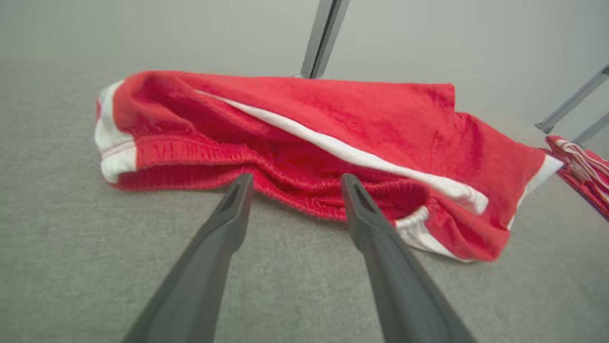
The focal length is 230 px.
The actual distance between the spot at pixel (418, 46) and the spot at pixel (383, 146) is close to fifty-six centimetres.
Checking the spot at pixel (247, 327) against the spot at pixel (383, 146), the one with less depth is the spot at pixel (247, 327).
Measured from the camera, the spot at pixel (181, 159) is thirteen centimetres away.
